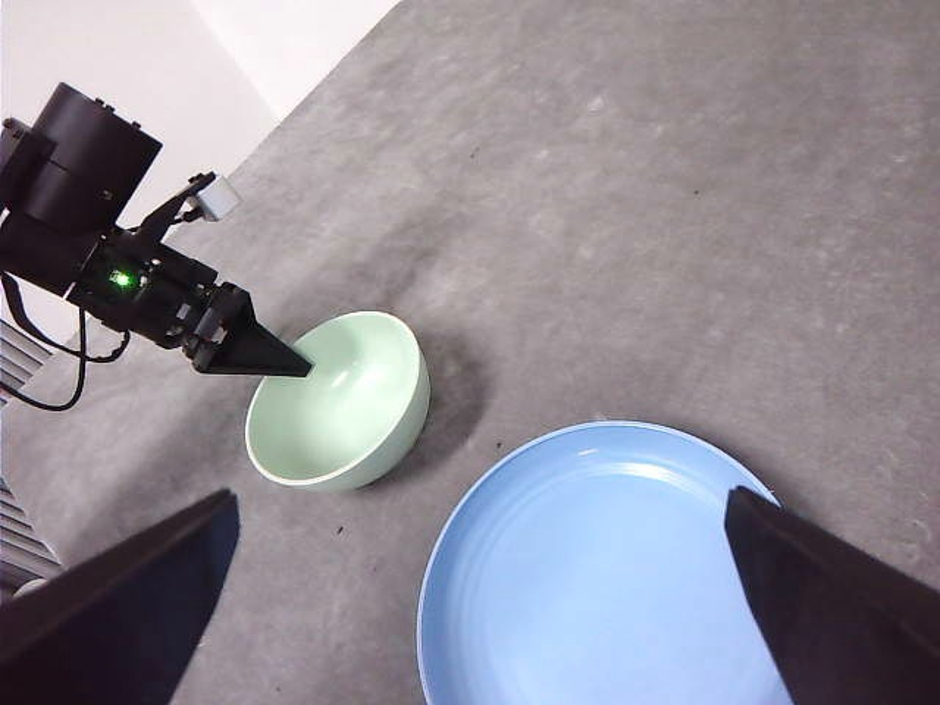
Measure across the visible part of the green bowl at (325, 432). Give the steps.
Physical size ~ 13.4 cm
Opposite edges: (277, 481), (409, 331)
Apparent size = sqrt((409 - 277)**2 + (481 - 331)**2) = 200 px
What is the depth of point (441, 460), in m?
0.448
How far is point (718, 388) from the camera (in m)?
0.399
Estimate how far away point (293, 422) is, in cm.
50.0
